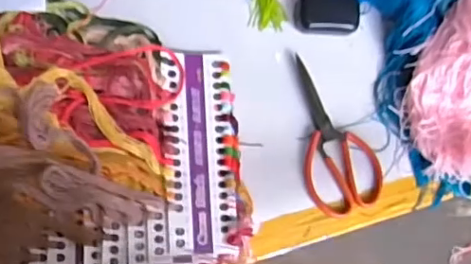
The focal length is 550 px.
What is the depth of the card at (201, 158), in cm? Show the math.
Edges: (194, 51), (203, 263)
Real size: about 25.3 cm
Apparent size = sqrt((203 - 194)^2 + (263 - 51)^2) = 212 px
Depth = focal length * real size / apparent size = 550 * 25.3 / 212 = 65.6 cm
